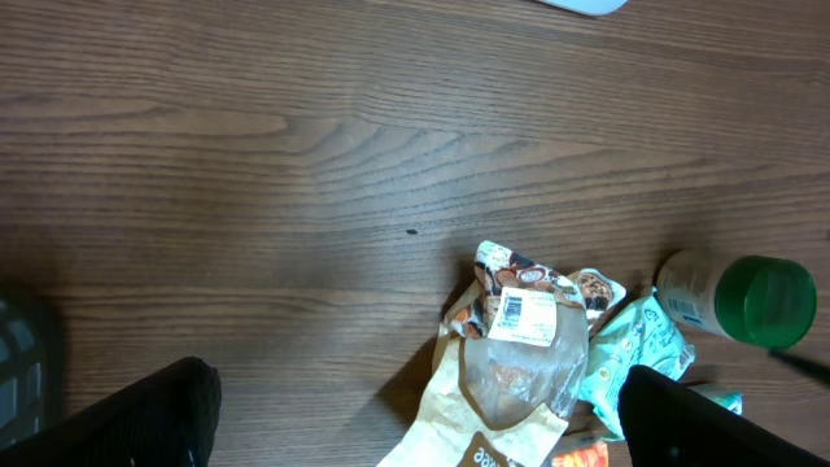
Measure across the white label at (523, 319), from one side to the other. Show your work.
True size: about 3.7 cm
Edges: (520, 341), (527, 290)
Size in pixels = sqrt((527 - 520)^2 + (341 - 290)^2) = 51 px
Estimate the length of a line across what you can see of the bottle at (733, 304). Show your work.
True size: about 6.3 cm
Edges: (726, 336), (746, 255)
Size in pixels = sqrt((746 - 726)^2 + (336 - 255)^2) = 83 px
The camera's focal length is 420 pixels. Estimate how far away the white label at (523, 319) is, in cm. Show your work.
Depth = focal length * true size / size in pixels = 420 * 3.7 / 51 = 30.5 cm
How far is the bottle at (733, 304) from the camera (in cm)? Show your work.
Depth = focal length * true size / size in pixels = 420 * 6.3 / 83 = 31.9 cm
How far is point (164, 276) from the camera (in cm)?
28.8
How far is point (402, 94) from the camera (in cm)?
31.7
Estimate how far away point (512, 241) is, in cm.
34.3
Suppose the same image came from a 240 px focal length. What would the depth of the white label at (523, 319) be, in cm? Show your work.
Depth = focal length * true size / size in pixels = 240 * 3.7 / 51 = 17.4 cm
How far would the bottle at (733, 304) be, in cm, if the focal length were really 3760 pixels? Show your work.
Depth = focal length * true size / size in pixels = 3760 * 6.3 / 83 = 285.4 cm
